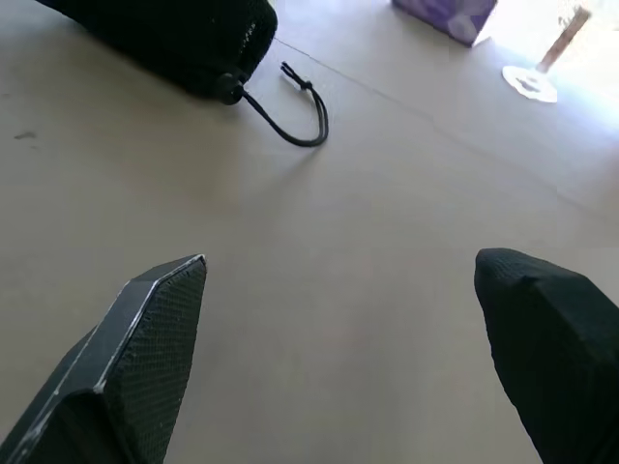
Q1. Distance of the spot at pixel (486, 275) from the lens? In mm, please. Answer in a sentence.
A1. Along the camera's viewing axis, the spot at pixel (486, 275) is 90 mm out.

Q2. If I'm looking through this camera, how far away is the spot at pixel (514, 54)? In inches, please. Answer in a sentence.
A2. In this image, the depth of the spot at pixel (514, 54) is roughly 18.9 in.

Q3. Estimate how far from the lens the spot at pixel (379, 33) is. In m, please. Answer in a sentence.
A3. Seen from the camera, the spot at pixel (379, 33) lies at a depth of 0.400 m.

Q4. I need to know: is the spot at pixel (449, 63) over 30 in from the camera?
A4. Nope

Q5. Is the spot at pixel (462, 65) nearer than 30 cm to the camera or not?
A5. Nope

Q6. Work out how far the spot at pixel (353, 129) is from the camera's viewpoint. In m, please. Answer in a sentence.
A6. The distance between the lens and the spot at pixel (353, 129) is 0.264 m.

